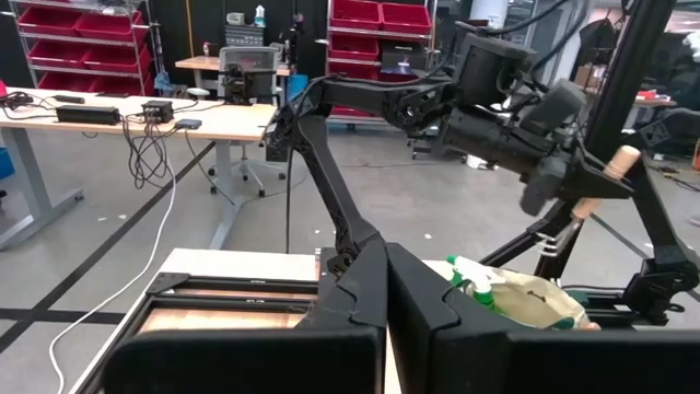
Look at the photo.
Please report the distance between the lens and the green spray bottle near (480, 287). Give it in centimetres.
about 54.6 cm

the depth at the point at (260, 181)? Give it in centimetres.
about 314.9 cm

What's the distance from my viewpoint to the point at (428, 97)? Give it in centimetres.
about 42.4 cm

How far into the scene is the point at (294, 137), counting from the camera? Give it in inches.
about 24.0 in

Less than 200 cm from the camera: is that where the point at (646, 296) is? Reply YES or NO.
YES

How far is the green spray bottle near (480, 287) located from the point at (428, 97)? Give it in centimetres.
about 30.4 cm

